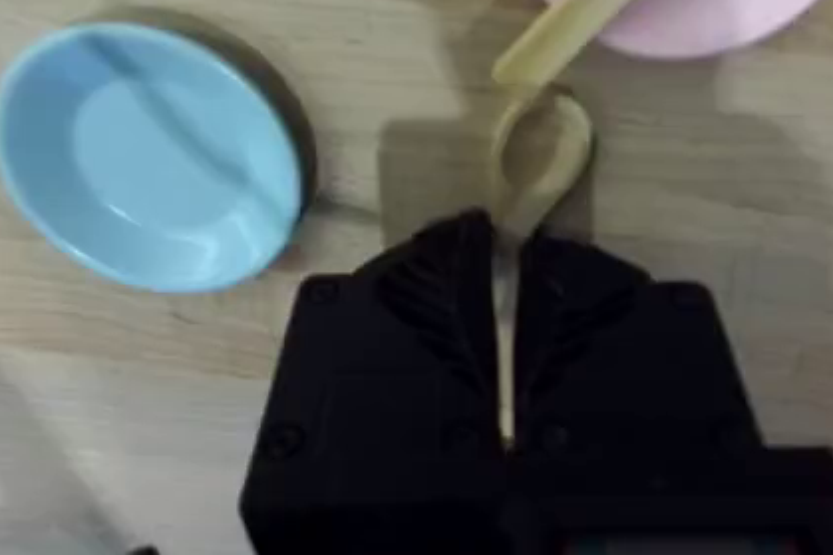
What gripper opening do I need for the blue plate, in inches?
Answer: 3.1 inches
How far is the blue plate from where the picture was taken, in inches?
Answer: 7.6 inches
